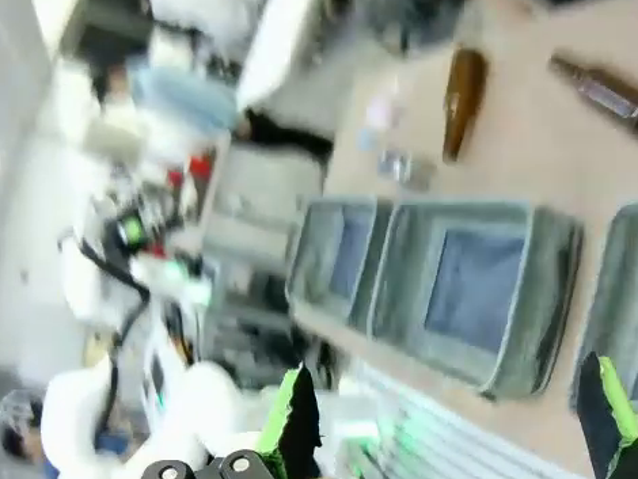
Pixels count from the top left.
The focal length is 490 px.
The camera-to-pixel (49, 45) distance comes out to 4.66 m.
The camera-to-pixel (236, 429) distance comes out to 0.83 m.
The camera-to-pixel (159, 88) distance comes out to 2.25 m.
